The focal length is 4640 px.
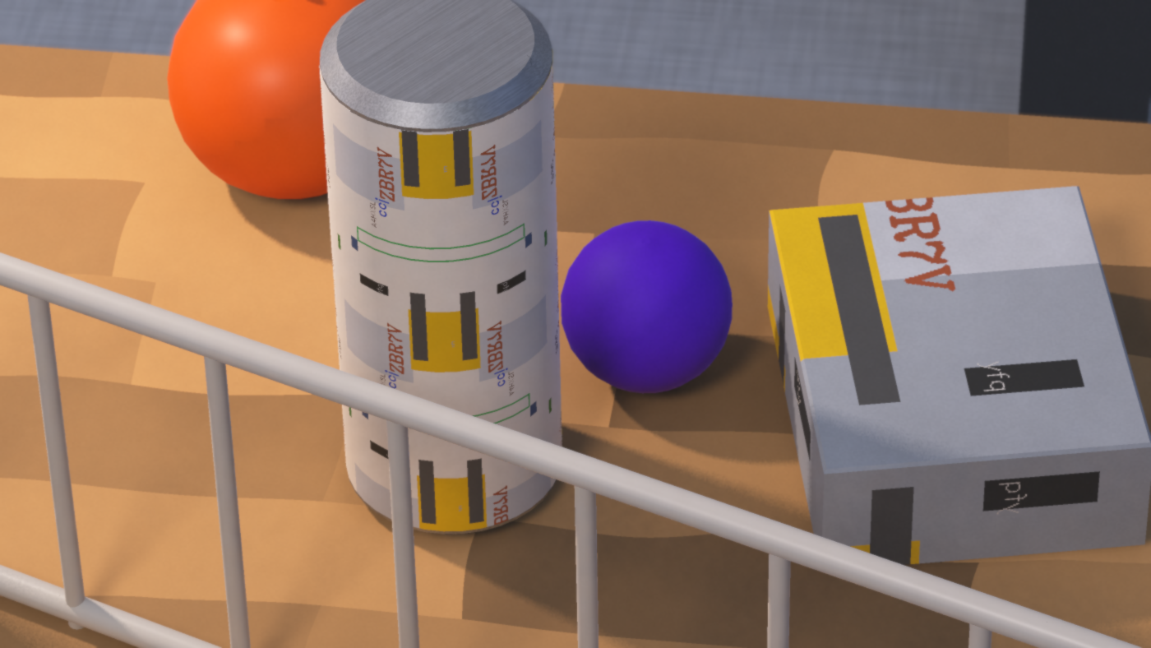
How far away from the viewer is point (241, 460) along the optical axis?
1144mm

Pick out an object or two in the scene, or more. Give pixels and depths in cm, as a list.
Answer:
- ball (646, 307): 113.1 cm

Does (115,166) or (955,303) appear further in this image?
(115,166)

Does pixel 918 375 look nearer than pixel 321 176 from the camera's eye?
Yes

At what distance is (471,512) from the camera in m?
1.114

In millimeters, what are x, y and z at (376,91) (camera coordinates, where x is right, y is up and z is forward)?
(-45, 52, 1038)

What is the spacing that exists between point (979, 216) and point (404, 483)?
0.210 meters

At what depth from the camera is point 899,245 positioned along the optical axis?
3.771 ft

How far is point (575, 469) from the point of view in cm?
98.0

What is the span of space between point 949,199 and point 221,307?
18.8 centimetres

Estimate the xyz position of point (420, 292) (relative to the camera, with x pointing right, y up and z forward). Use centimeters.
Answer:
(-3.6, 0.7, 106.7)

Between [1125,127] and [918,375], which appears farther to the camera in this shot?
[1125,127]

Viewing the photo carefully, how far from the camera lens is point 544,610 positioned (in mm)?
1104

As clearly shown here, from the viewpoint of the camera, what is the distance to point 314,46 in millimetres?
1181

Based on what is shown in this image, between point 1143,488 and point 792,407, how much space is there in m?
0.093

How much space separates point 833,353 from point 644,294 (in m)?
0.049

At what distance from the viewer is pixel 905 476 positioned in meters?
1.093

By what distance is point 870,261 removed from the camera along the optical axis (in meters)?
1.145
